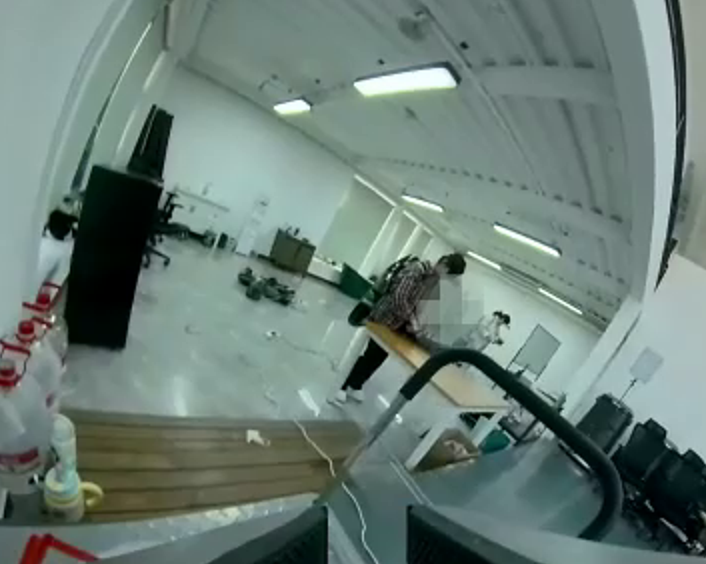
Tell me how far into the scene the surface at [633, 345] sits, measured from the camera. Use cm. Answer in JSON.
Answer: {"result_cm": 328.3}
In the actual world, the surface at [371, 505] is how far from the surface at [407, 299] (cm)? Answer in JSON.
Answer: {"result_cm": 153.8}
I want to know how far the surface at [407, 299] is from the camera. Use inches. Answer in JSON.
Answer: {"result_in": 90.8}
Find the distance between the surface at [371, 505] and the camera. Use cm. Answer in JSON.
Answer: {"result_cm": 105.0}
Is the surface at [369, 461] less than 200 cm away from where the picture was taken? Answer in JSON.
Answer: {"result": true}
